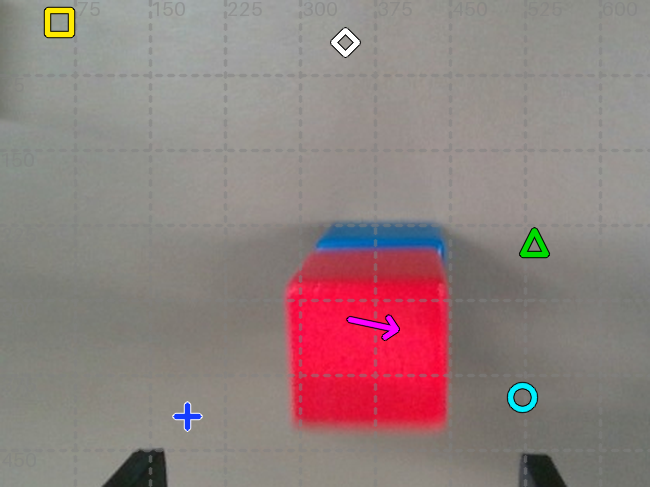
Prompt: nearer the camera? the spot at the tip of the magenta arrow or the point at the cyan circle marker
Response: For the spot at the tip of the magenta arrow versus the point at the cyan circle marker, closer to the camera is the spot at the tip of the magenta arrow.

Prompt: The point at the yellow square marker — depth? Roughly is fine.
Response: Seen from the camera, the point at the yellow square marker lies at a depth of 280 millimeters.

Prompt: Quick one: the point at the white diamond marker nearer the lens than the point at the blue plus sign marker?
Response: yep

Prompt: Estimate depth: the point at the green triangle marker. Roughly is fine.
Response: Relative to the camera, the point at the green triangle marker sits at a depth of 270 millimeters.

